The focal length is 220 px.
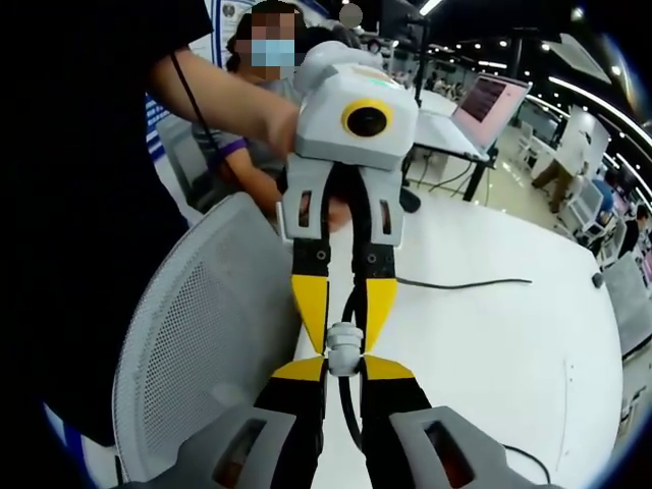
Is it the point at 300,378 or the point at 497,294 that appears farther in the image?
the point at 497,294

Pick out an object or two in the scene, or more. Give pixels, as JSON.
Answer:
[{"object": "black cable", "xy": [352, 413]}]

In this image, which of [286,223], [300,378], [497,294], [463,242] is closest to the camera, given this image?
[300,378]

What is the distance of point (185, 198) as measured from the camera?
27.69 inches

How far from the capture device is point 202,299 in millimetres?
212

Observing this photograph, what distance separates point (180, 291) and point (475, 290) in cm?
45.8

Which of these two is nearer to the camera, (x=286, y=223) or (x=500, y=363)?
(x=286, y=223)

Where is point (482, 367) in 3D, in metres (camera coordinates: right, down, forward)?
(0.234, 0.184, 0.250)

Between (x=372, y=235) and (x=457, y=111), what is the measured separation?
0.720 m

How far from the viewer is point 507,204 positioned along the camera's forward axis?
74.59 inches

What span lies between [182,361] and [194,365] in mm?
16

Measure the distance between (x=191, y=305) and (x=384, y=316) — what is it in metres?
0.208

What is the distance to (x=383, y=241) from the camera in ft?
0.445

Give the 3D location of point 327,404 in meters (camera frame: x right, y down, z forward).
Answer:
(-0.011, 0.195, 0.227)

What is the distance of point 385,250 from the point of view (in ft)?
0.443

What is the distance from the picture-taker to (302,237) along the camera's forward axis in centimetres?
12.6

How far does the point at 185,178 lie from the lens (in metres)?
0.670

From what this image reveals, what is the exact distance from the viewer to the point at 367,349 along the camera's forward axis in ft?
0.398
